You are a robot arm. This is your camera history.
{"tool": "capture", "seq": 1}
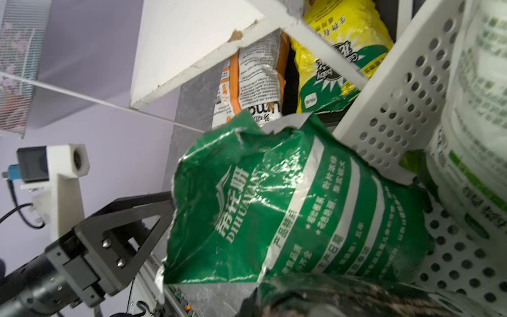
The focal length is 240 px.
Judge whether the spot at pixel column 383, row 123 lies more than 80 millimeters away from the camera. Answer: Yes
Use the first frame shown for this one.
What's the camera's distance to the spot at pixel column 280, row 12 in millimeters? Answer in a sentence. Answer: The camera is 122 millimeters from the spot at pixel column 280, row 12.
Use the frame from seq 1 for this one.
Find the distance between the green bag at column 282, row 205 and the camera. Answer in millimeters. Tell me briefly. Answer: Somewhere near 123 millimeters.
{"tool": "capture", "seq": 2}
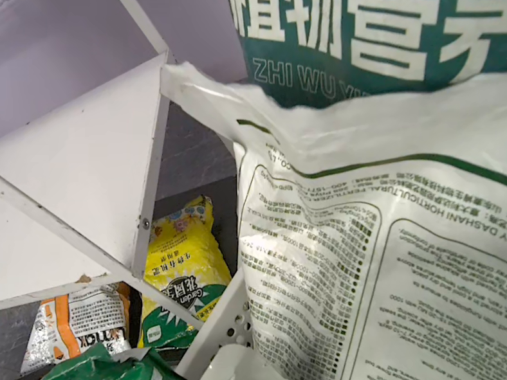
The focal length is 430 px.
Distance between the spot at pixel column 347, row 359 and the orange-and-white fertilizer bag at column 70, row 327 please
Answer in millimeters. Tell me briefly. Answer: Roughly 297 millimeters in a straight line.
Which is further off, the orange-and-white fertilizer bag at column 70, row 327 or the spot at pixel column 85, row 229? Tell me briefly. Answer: The orange-and-white fertilizer bag at column 70, row 327.
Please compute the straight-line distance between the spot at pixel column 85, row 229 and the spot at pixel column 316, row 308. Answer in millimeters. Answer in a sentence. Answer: I'd say 175 millimeters.
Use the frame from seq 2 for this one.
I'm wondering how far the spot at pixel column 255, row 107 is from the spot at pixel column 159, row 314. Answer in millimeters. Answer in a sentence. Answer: It's about 299 millimeters.
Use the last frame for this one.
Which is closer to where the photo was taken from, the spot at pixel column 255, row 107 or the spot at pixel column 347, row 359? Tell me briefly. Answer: Looks like the spot at pixel column 255, row 107.
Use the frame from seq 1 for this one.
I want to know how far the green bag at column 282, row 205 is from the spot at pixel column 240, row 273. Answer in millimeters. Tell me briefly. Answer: 44 millimeters
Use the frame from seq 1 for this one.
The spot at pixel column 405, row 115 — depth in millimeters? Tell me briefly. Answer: Looks like 183 millimeters.
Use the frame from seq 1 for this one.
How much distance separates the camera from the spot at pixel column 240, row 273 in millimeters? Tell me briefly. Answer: Approximately 131 millimeters.
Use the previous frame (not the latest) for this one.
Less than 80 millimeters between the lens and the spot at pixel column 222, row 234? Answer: No
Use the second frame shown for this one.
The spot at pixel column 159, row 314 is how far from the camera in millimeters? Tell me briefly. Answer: Estimated at 405 millimeters.
